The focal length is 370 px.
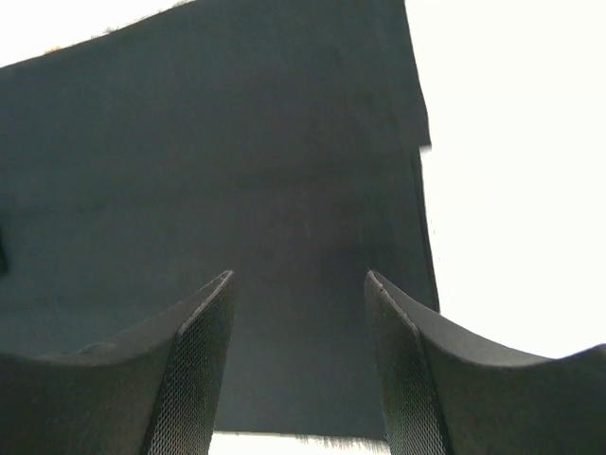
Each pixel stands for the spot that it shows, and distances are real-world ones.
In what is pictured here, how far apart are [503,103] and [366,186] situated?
0.10 m

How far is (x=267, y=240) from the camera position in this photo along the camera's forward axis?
28.5 cm

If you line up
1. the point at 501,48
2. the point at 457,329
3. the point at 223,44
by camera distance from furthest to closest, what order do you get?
the point at 223,44 → the point at 501,48 → the point at 457,329

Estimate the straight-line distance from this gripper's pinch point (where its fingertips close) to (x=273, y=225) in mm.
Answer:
137

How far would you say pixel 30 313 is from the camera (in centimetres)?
36.1

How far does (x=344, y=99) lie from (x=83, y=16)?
235 mm

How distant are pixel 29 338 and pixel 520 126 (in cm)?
46.2

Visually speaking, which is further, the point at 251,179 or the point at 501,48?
the point at 251,179

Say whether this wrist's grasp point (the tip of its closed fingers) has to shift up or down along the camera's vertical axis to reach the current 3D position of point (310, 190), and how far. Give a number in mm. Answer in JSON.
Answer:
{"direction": "up", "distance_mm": 49}

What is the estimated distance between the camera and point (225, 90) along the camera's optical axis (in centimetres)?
28.1

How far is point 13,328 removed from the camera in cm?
36.9

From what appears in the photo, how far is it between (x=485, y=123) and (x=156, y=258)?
0.27 meters

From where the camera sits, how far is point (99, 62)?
30.8cm

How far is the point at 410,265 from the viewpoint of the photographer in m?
0.26

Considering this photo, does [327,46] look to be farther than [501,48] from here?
Yes

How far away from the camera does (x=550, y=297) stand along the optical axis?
0.775ft

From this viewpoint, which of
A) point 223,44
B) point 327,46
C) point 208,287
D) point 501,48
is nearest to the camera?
point 208,287

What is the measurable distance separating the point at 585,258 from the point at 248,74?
0.26 m

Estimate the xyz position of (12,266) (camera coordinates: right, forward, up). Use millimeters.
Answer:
(-285, 360, -34)

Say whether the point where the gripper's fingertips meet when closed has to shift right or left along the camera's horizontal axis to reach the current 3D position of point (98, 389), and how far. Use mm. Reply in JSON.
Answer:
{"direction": "left", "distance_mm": 28}

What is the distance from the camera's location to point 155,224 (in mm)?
310

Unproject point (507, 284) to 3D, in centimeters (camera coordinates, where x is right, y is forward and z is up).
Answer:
(13.4, 24.2, -3.5)

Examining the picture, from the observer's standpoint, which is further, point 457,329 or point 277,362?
point 277,362

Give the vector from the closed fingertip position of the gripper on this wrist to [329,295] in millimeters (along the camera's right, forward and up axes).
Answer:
(21, 127, -28)

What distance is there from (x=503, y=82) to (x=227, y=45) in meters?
0.19

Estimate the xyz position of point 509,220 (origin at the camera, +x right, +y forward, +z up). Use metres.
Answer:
(0.133, 0.238, 0.007)

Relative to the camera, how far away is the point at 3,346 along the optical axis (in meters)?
0.38
